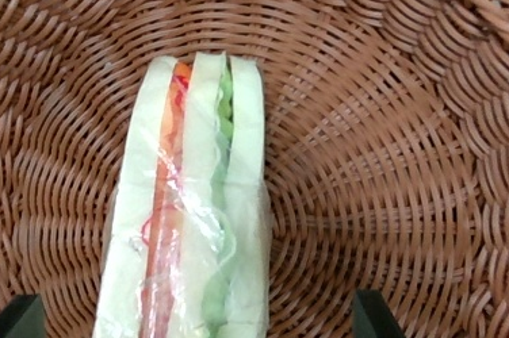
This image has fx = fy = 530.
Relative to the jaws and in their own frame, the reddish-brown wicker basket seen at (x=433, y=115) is 9.8 cm right, 3.8 cm up and 6.7 cm forward.
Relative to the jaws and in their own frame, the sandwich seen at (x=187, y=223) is 0.3 cm left, 1.3 cm up and 0.9 cm forward.
